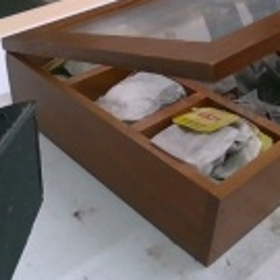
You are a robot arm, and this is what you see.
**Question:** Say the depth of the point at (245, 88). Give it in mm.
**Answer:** Somewhere near 329 mm.

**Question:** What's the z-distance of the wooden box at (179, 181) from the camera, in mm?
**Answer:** It's roughly 222 mm from the lens.

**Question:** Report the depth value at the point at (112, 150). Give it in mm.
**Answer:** Looks like 255 mm.

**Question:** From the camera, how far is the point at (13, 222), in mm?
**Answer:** About 88 mm.

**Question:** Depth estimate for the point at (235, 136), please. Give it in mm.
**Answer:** It's about 242 mm away.

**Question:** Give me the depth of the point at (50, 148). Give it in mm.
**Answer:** About 309 mm.

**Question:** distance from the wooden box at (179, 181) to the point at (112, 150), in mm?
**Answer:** About 50 mm, straight-line.

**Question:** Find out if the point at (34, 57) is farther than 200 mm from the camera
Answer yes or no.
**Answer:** yes

